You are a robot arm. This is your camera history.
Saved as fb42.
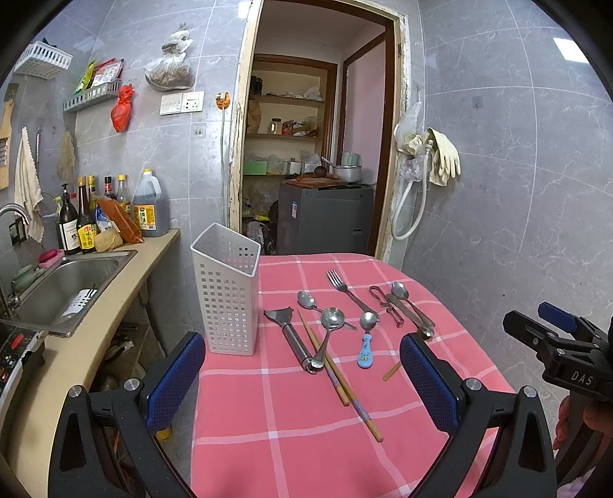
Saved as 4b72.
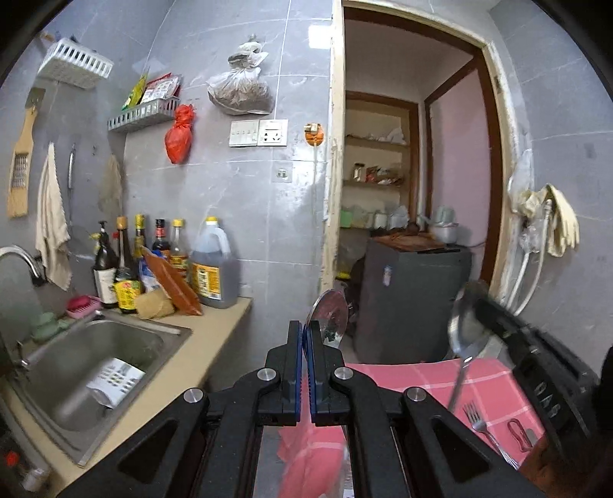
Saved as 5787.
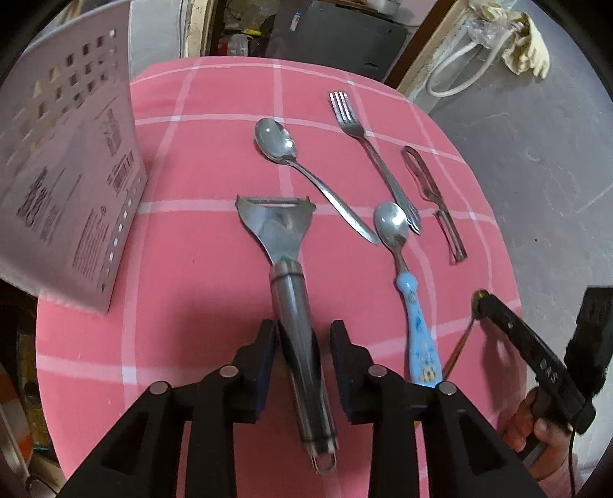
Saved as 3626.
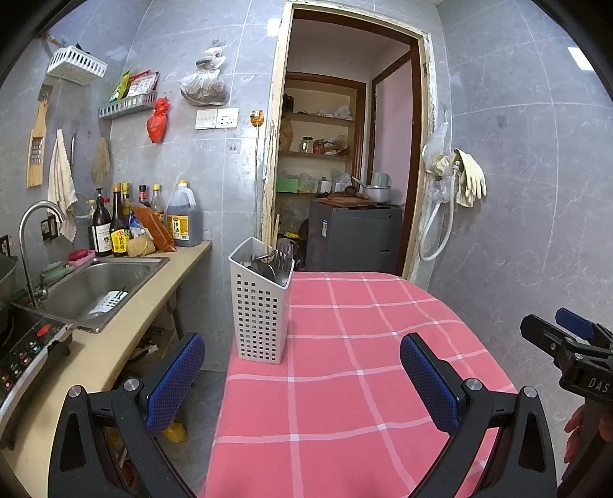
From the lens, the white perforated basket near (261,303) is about 0.304 m away.
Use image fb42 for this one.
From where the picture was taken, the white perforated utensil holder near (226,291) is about 0.277 m away.
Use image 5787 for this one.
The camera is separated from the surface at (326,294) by 0.144 m.
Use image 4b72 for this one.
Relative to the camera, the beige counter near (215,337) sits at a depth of 0.491 m.
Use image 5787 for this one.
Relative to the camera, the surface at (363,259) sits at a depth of 0.163 m.
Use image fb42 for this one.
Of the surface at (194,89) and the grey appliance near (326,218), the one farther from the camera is the grey appliance near (326,218).
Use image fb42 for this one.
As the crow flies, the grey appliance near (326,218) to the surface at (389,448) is 1.288 m.
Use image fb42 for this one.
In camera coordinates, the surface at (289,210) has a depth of 1.499 m.
